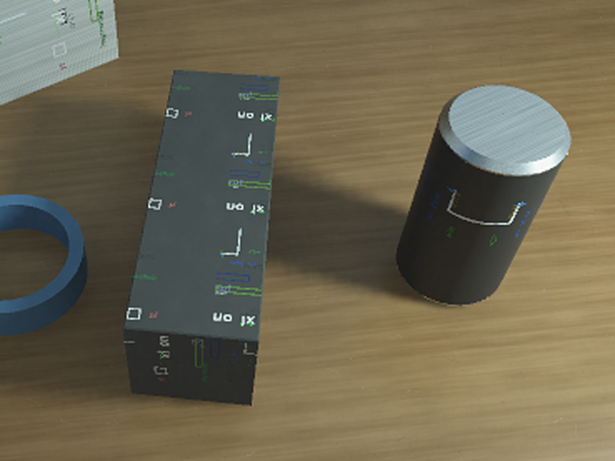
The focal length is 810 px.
Can you tell how far the box near <204, 242> is from the camera? A rough figure will do. Don't use digits. Answer: forty-four centimetres
How far is the can near <479, 192> from me, looking through this camera? A rough figure will do. Don't use digits. Answer: forty-four centimetres
Tell me which of the spot at pixel <20, 333> and the spot at pixel <282, 145> is more distant from the lens. Answer: the spot at pixel <282, 145>
Length of the straight line joining the can near <479, 192> and the box near <204, 242>? A rough figure will do. Don't use digits. Answer: fourteen centimetres
Is the spot at pixel <267, 138> located more distant from the camera compared to the spot at pixel <250, 328>? (yes/no) Answer: yes
